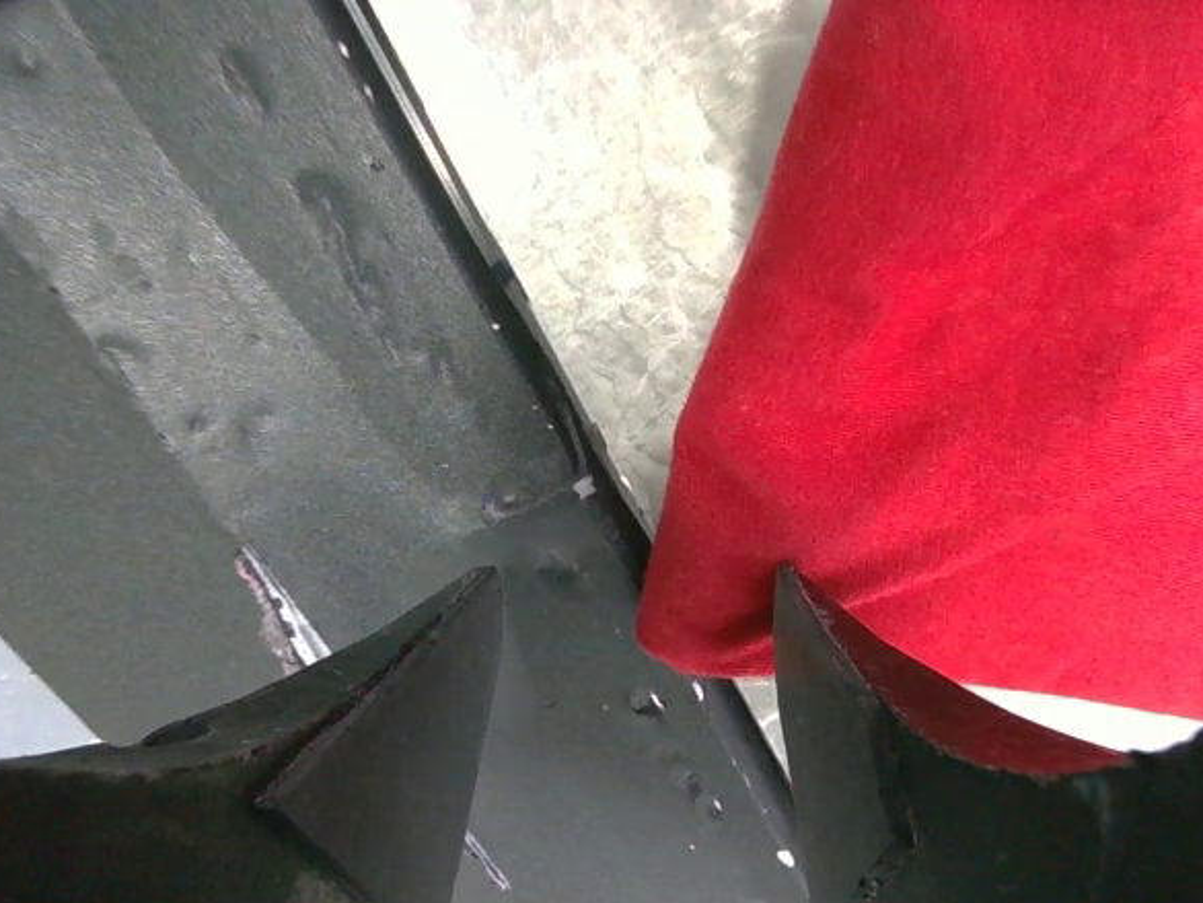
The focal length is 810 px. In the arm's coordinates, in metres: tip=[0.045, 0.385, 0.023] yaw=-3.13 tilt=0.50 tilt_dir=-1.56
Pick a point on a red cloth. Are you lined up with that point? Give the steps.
Red cloth: at (1000, 389)
Going straight down, the gripper lands at: (635, 572)
Gap right in the picture ~ 0.061 m
Gap up in the picture ~ 0.038 m
Picture right, in the arm's axes = (cos(yaw), sin(yaw)) = (cos(-3.13), sin(-3.13)) = (-1.000, -0.012)
Picture up, in the arm's axes = (-sin(yaw), cos(yaw)) = (0.012, -1.000)
Move = gap right * picture right + gap up * picture up = 0.061 * (-1.000, -0.012) + 0.038 * (0.012, -1.000) = (-0.061, -0.039) m
Target = tip + move = (0.045, 0.385) + (-0.061, -0.039) = (-0.016, 0.346) m
Length of the move = sqrt((-0.061)**2 + (-0.039)**2) = 0.072 m
Lined up (within 0.02 m)? 0.072 >= 0.02, so no
